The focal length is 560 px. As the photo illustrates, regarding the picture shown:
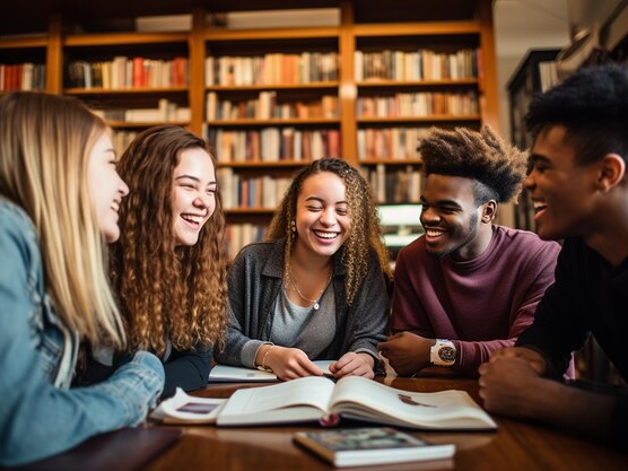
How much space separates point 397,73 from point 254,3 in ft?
3.92

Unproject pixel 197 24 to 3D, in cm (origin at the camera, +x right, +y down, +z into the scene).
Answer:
(-87, -157, 417)

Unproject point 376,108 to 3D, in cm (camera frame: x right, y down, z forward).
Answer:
(47, -95, 420)

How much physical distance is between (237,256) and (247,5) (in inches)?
118

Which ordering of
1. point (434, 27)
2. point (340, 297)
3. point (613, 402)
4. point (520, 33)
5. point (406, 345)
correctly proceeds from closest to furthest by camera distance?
point (613, 402)
point (406, 345)
point (340, 297)
point (434, 27)
point (520, 33)

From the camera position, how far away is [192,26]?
417cm

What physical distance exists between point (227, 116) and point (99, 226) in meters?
3.35

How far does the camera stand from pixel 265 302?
179cm

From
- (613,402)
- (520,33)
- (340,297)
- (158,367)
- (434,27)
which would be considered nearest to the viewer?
(613,402)

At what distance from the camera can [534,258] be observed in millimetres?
1625

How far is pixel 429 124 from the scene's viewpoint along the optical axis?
4.20 metres

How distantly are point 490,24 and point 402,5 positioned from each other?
2.18 ft

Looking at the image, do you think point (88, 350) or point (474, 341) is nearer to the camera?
point (88, 350)

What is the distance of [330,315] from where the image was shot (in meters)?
1.77

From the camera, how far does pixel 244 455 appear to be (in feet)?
2.56

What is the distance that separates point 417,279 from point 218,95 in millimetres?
3002

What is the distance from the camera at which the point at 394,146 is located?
416 cm

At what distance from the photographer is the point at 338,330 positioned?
1.77m

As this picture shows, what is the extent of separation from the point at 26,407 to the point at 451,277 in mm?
1266

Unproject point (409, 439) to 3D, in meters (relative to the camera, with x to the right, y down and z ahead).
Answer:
(0.13, 0.29, 0.79)

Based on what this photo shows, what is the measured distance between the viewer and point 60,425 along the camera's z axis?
0.74 metres

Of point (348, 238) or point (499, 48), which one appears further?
point (499, 48)

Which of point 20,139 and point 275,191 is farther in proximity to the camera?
point 275,191
